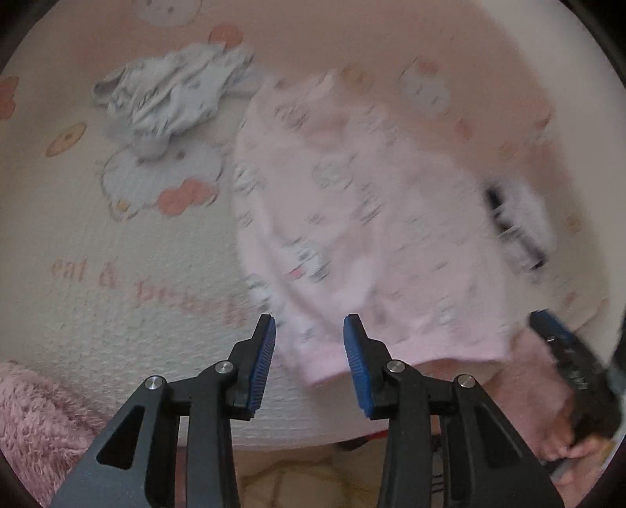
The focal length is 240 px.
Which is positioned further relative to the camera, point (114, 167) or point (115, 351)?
point (114, 167)

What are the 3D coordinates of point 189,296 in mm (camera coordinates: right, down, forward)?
(-88, 26, 159)

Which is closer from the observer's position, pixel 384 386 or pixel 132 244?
pixel 384 386

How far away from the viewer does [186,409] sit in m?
0.061

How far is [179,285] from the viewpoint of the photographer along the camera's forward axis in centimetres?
15.9

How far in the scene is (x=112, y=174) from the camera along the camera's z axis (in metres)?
0.168

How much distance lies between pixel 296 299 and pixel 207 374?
0.344 feet

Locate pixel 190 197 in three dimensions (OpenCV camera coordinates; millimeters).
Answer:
(-107, -57, 189)

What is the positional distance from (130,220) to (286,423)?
205mm

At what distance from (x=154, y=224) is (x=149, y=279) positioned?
4.8cm

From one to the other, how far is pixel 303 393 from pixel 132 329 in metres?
0.134

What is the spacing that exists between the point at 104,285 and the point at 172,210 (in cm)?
8.8

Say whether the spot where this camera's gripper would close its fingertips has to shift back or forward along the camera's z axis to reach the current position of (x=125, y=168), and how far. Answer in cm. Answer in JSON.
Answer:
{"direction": "forward", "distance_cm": 4.5}

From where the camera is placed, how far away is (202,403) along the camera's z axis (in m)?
0.056

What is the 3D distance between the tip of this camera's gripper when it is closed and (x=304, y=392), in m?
0.066

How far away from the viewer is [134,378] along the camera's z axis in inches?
4.70

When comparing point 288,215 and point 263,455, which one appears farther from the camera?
point 288,215

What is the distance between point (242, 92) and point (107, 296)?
0.949ft

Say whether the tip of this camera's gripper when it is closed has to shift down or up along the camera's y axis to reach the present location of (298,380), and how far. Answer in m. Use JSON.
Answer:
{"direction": "down", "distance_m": 0.051}

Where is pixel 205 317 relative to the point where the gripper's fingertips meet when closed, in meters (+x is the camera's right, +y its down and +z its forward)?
(-0.075, 0.005, 0.027)

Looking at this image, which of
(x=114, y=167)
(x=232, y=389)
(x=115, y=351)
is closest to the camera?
(x=232, y=389)

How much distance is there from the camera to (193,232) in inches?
7.04

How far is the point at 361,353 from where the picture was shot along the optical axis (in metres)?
0.085

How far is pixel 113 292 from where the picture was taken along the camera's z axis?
0.137 metres

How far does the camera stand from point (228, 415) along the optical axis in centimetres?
6.0

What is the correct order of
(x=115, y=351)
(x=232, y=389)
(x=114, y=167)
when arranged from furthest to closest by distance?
1. (x=114, y=167)
2. (x=115, y=351)
3. (x=232, y=389)

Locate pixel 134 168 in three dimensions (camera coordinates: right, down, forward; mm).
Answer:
(-176, -92, 179)
